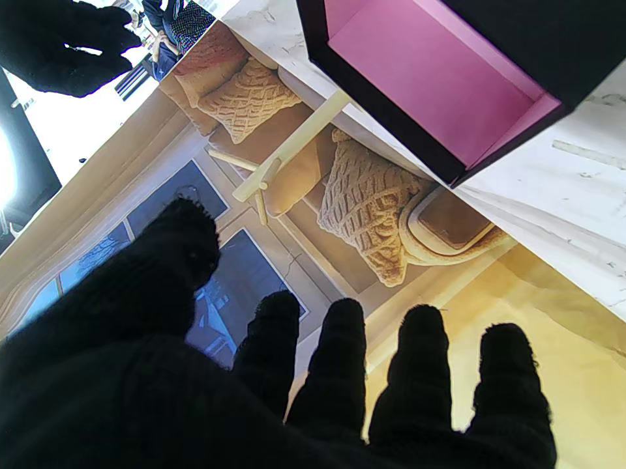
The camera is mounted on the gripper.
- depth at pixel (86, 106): 3.930 m
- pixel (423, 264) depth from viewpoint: 0.527 m
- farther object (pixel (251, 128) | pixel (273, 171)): pixel (251, 128)
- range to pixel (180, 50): 3.568 m
